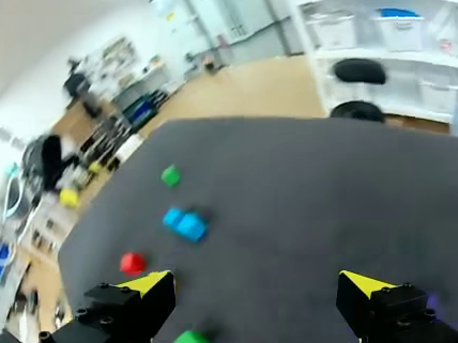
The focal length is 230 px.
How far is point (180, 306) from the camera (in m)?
0.282
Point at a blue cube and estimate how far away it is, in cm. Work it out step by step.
Location: (191, 227)
Endpoints: (180, 219), (203, 234)
Span in pixels = √((203 - 180)² + (234 - 219)²) = 27 px
Real span ≈ 4.3 cm
Distance = focal length × real span / span in pixels = 230 × 4.3 / 27 = 36.6 cm
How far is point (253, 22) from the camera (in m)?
3.046
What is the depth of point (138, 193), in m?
0.521
